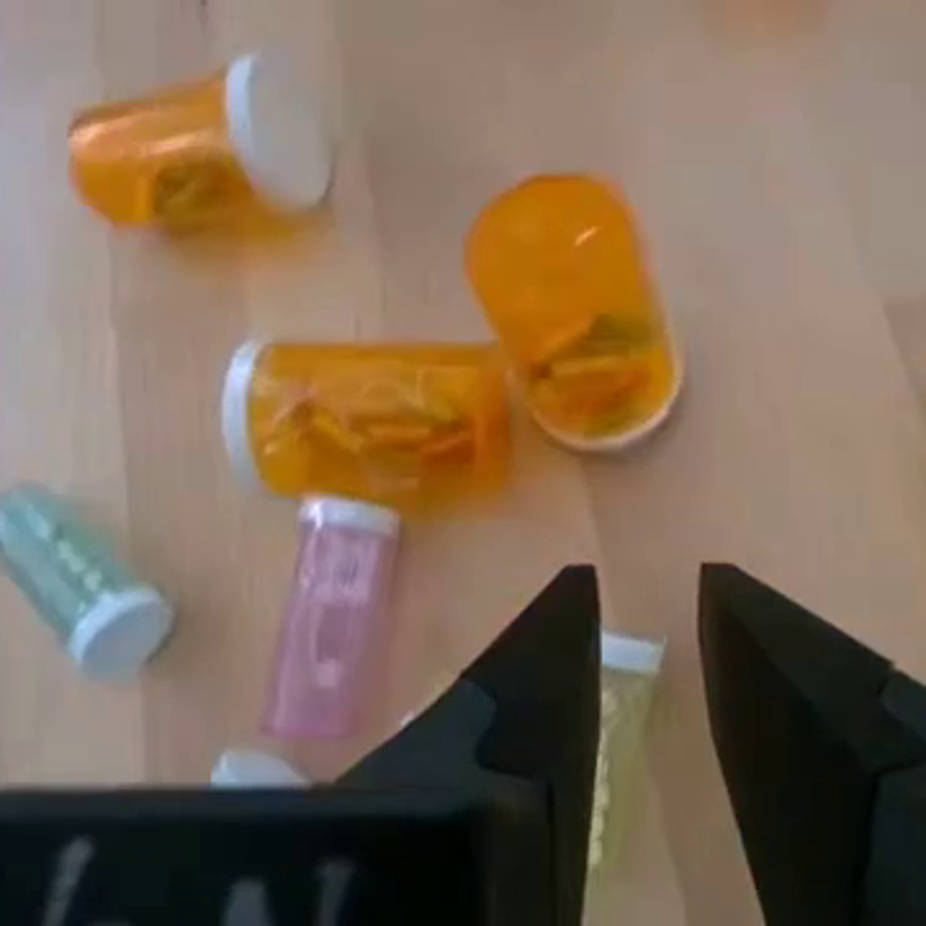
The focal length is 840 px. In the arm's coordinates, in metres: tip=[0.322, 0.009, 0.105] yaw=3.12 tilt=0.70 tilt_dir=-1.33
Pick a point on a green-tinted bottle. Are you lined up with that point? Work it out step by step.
Green-tinted bottle: at (70, 580)
Spot straight below the gripper: (711, 668)
Offset right in the picture ≈ -0.172 m
Offset up in the picture ≈ 0.023 m
Picture right, in the arm's axes = (cos(yaw), sin(yaw)) = (cos(3.12), sin(3.12)) = (-1.000, 0.022)
Picture up, in the arm's axes = (-sin(yaw), cos(yaw)) = (-0.022, -1.000)
Move = offset right × picture right + offset up × picture up = -0.172 × (-1.000, 0.022) + 0.023 × (-0.022, -1.000) = (0.171, -0.027) m
Goal = tip + move = (0.322, 0.009) + (0.171, -0.027) = (0.493, -0.018) m
Length of the move = √(0.171² + (-0.027)²) = 0.173 m
Lined up (within 0.02 m)? 0.173 ≥ 0.02, so no
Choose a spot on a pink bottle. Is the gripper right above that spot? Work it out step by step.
Pink bottle: at (327, 618)
Spot straight below the gripper: (711, 668)
Offset right in the picture ≈ -0.098 m
Offset up in the picture ≈ 0.013 m
Picture right, in the arm's axes = (cos(yaw), sin(yaw)) = (cos(3.12), sin(3.12)) = (-1.000, 0.022)
Picture up, in the arm's axes = (-sin(yaw), cos(yaw)) = (-0.022, -1.000)
Move = offset right × picture right + offset up × picture up = -0.098 × (-1.000, 0.022) + 0.013 × (-0.022, -1.000) = (0.098, -0.015) m
Goal = tip + move = (0.322, 0.009) + (0.098, -0.015) = (0.420, -0.006) m
Length of the move = √(0.098² + (-0.015)²) = 0.099 m
Lined up (within 0.02 m)? 0.099 ≥ 0.02, so no
